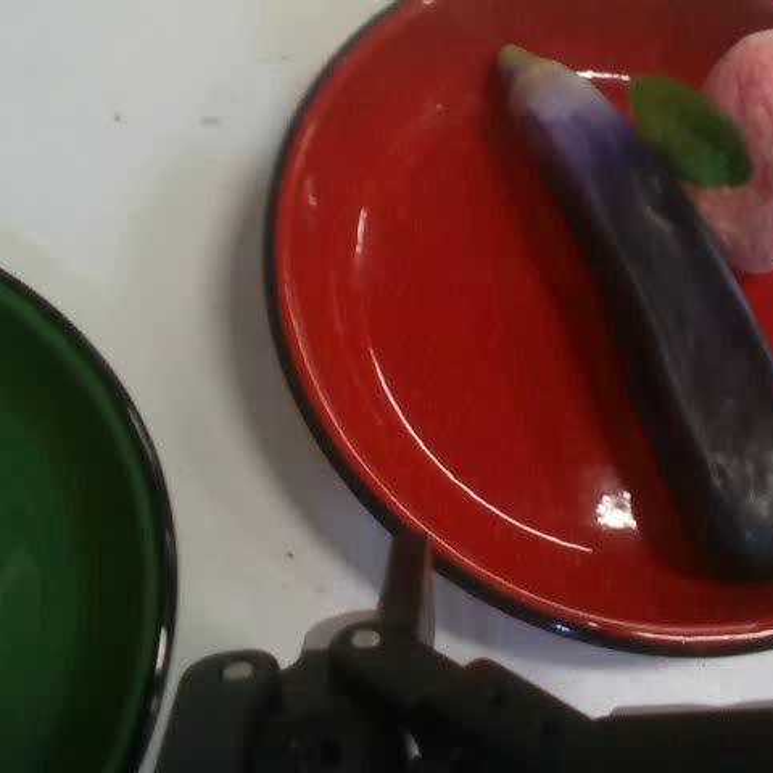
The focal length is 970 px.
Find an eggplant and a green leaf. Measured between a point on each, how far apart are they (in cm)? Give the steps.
Eggplant: pixel (714, 403), depth: about 29.3 cm
Green leaf: pixel (682, 124), depth: about 32.0 cm
Offset in the image plane: about 9.1 cm
Depth offset = 32.0 - 29.3 = 2.7 cm
Straight-line distance = sqrt(offset in the image plane^2 + depth offset^2) = sqrt(9.1^2 + 2.7^2) = 9.5 cm
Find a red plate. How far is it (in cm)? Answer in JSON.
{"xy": [446, 347], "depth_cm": 32.0}
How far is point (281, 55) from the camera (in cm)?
35.2
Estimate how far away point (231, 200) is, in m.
0.329
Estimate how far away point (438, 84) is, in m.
0.344
